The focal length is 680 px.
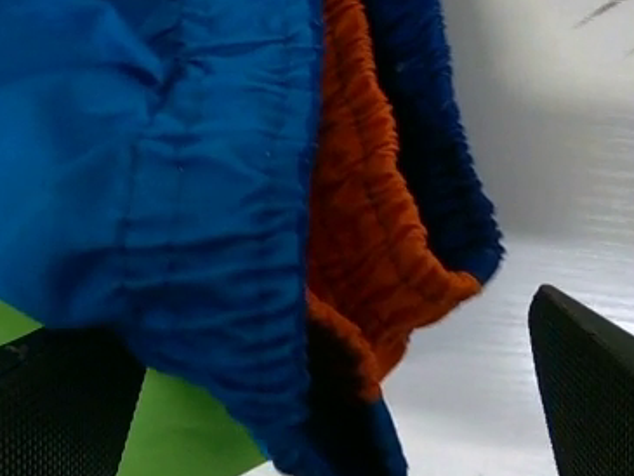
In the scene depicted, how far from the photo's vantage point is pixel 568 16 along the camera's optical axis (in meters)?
0.156

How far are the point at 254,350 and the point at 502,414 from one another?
11.5 cm

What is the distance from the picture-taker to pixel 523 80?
0.534 ft

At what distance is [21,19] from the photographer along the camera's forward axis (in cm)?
11.1

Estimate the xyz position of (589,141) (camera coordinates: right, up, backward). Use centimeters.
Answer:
(6.8, 2.4, -16.4)

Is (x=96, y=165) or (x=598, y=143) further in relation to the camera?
(x=598, y=143)

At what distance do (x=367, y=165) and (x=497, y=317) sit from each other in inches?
2.97

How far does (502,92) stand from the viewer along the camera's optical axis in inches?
6.49

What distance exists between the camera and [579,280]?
176 millimetres

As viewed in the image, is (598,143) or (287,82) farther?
(598,143)

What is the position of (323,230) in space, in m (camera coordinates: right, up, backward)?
(0.001, 0.002, -0.132)

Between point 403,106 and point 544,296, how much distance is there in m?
0.051

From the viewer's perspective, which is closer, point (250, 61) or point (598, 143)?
point (250, 61)

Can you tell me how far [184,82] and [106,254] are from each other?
0.029m

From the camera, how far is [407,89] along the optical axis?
0.149 metres

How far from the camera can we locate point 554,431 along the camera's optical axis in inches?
5.09

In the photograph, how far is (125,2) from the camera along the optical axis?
11.4 cm

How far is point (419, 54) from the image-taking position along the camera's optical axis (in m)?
0.148

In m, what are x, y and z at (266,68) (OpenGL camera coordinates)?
(-0.008, 0.027, -0.108)
